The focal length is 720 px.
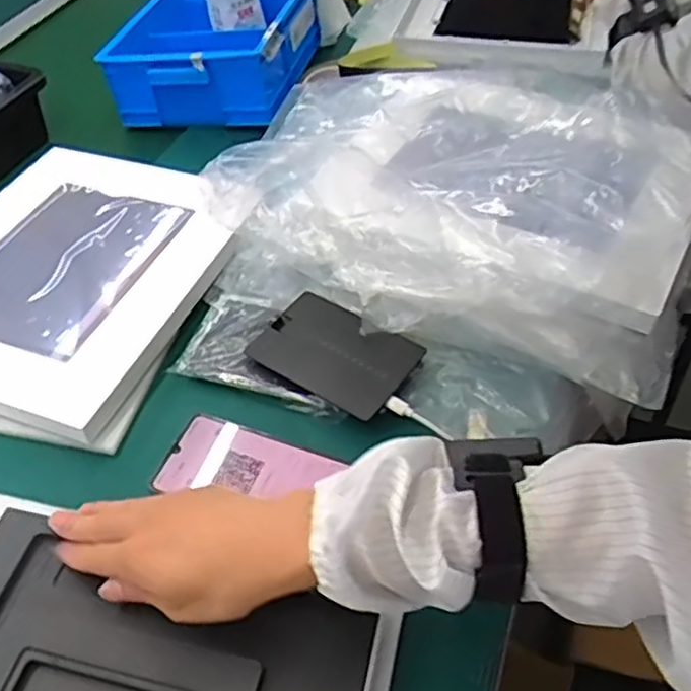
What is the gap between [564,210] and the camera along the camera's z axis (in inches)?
21.24

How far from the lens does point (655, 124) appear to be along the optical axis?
2.052ft

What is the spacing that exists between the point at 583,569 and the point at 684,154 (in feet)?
1.292

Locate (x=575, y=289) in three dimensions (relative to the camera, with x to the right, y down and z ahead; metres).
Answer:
(0.157, -0.038, 0.499)

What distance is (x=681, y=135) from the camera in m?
0.608

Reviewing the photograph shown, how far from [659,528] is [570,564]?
44 millimetres

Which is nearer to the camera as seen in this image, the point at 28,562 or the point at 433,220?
the point at 28,562

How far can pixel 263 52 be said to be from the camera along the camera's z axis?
737 mm

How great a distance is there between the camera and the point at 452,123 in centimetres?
65.0

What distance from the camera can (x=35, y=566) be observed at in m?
0.425

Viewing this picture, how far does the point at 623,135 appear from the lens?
0.612 m

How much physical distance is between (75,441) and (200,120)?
1.409 ft

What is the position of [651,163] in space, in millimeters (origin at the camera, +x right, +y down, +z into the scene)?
(240, -142, 575)

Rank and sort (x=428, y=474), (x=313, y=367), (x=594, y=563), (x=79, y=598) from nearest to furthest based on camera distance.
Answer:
(x=594, y=563)
(x=428, y=474)
(x=79, y=598)
(x=313, y=367)

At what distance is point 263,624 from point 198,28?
704 mm

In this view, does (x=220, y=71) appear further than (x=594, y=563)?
Yes

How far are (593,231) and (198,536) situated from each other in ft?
1.156

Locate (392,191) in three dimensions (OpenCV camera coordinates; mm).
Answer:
(37, -122, 570)

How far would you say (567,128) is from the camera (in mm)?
624

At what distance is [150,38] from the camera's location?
0.821 meters

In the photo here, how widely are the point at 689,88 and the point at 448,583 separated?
568mm

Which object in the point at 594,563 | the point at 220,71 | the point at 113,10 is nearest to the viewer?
the point at 594,563

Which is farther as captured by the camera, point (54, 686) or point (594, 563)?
point (54, 686)
